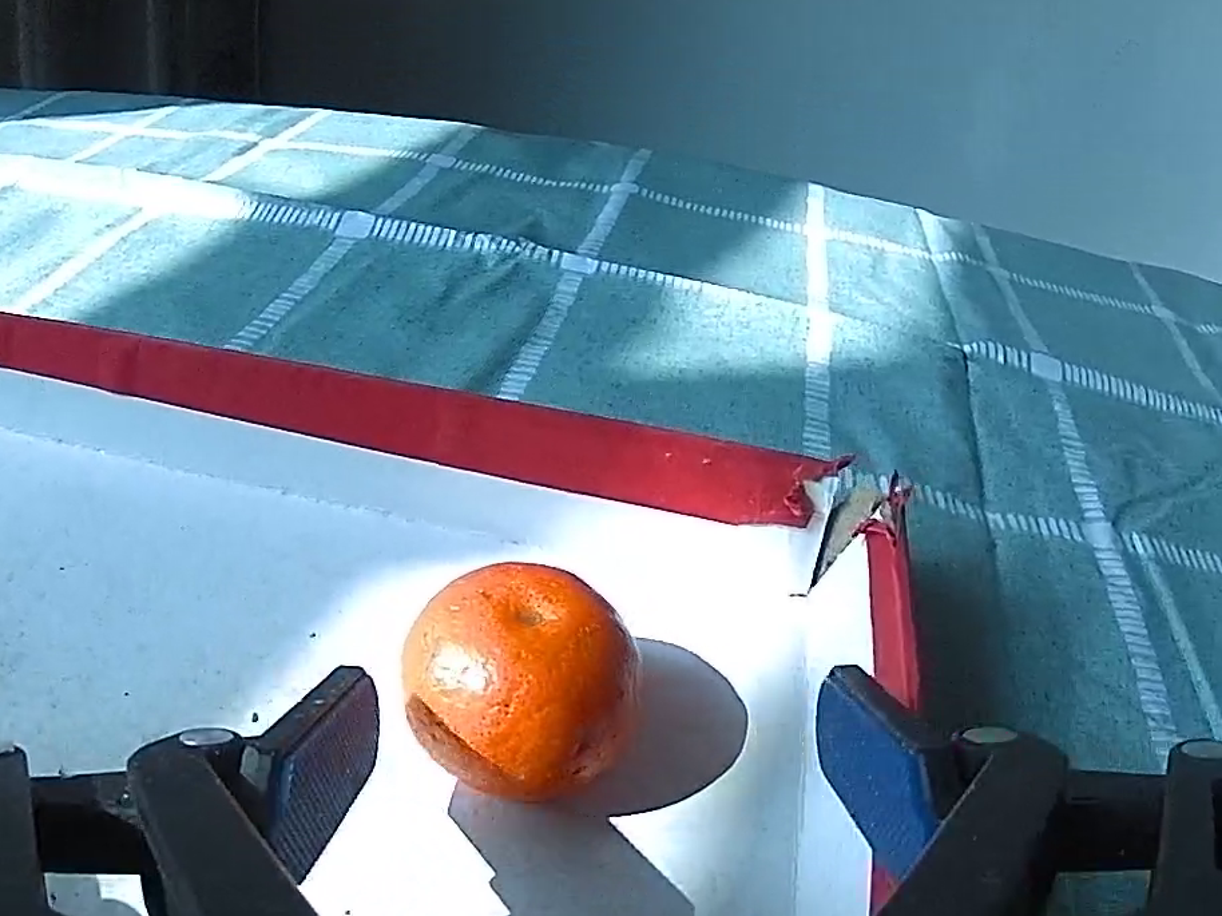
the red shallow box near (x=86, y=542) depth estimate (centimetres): 21.6
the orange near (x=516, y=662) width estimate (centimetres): 4.2
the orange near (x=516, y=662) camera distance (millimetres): 165
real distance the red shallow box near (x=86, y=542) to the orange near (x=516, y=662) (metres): 0.121
